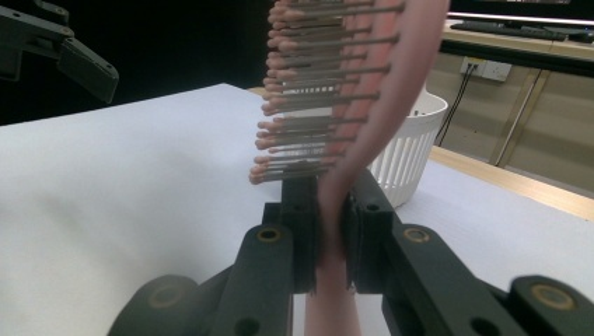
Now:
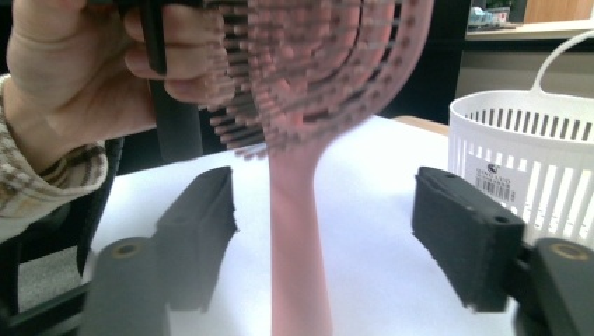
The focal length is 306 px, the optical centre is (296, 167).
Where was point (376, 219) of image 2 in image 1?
[219, 186]
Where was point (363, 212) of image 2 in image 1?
[207, 180]
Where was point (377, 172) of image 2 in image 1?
[225, 142]
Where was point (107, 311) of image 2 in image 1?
on the gripper
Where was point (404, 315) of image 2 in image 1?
hidden
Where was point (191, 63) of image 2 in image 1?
out of view
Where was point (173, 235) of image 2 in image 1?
on the gripper
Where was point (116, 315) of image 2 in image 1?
on the gripper
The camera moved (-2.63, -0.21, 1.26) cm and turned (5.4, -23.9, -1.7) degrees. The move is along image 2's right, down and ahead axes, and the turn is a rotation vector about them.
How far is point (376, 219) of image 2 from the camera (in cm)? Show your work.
Same point in image 1: (219, 186)
Lens distortion: small
Corrected for the turn = (219, 186) rotated by (-5.4, 23.9, 1.7) degrees = (348, 215)
Parallax in x = 348 − 376 = -28 px
Pixels from centre = 348 − 296 = 52 px
Depth = (focal length × move right − pixels from centre × move ahead) / parallax = (306 × (-2.63) − 52 × 1.26) / (-28) = (-804.78 − 65.52) / (-28) = -870.3 / (-28) = 31.1 cm
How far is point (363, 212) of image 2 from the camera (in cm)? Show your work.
Same point in image 1: (207, 180)
Lens distortion: small
Corrected for the turn = (207, 180) rotated by (-5.4, 23.9, 1.7) degrees = (336, 208)
Parallax in x = 336 − 363 = -27 px
Pixels from centre = 336 − 296 = 40 px
Depth = (focal length × move right − pixels from centre × move ahead) / parallax = (306 × (-2.63) − 40 × 1.26) / (-27) = (-804.78 − 50.4) / (-27) = -855.18 / (-27) = 31.7 cm
